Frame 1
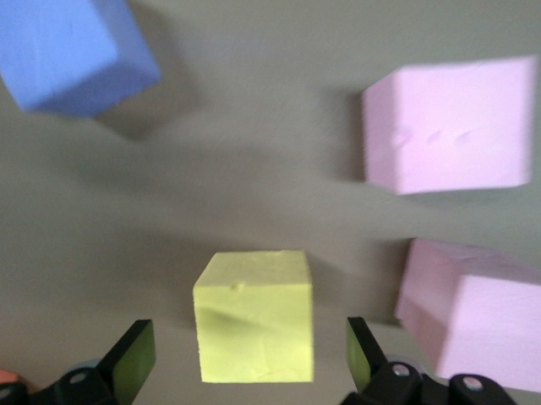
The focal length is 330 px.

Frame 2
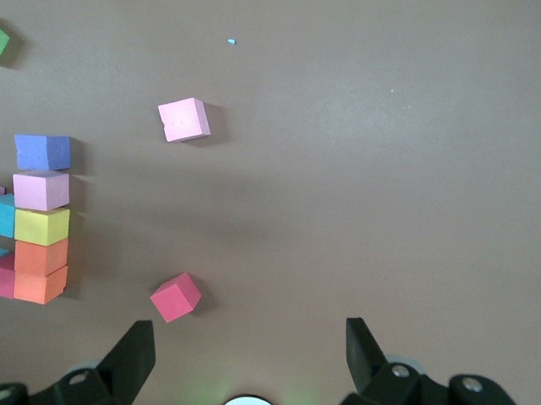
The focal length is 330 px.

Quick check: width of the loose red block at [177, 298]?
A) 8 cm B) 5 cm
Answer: A
